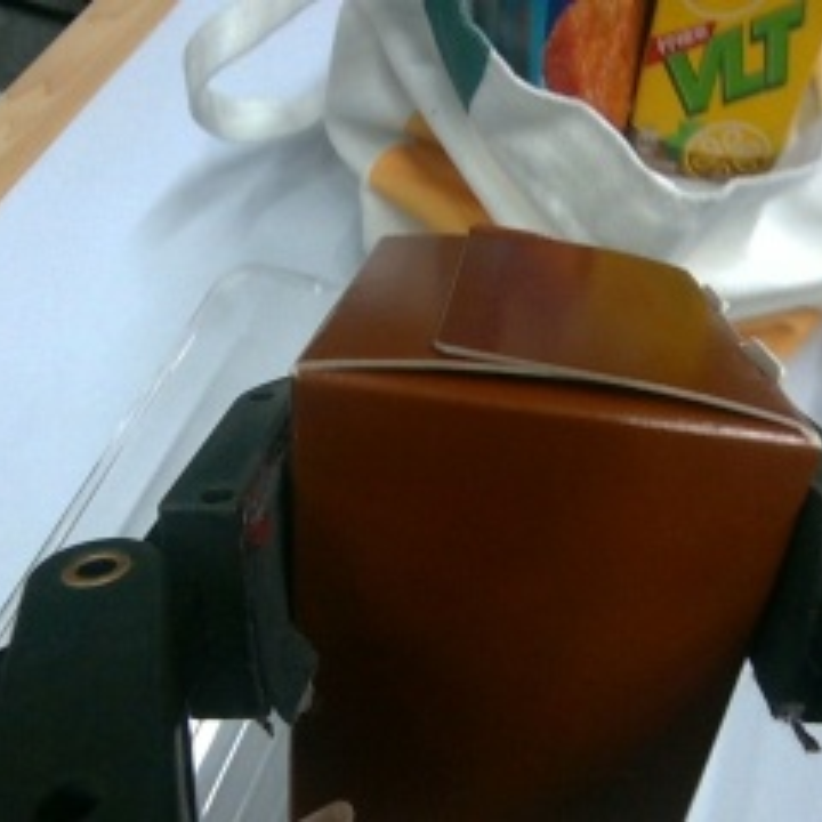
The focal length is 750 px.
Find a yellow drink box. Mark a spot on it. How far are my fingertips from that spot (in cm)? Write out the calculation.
Where the fingertips would meet: at (501, 460), depth: about 11.4 cm
Yellow drink box: at (734, 49), depth: about 28.2 cm
Forward = object depth - fingertip depth = 28.2 - 11.4 = 16.8 cm
Right of the fingertips: about 10.4 cm
Down from the fingertips: about -14.6 cm
Distance = sqrt(forward^2 + right^2 + down^2) = sqrt(16.8^2 + 10.4^2 + (-14.6)^2) = 24.6 cm
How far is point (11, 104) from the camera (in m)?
0.43
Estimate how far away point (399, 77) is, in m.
0.27
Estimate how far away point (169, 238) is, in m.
0.34
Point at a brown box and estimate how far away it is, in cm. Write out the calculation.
Position in the image: (556, 453)
Opposite edges: (296, 524), (789, 524)
Apparent size = 789 - 296 = 493 px
Actual size: about 5.3 cm
Depth = focal length * actual size / apparent size = 750 * 5.3 / 493 = 8.1 cm
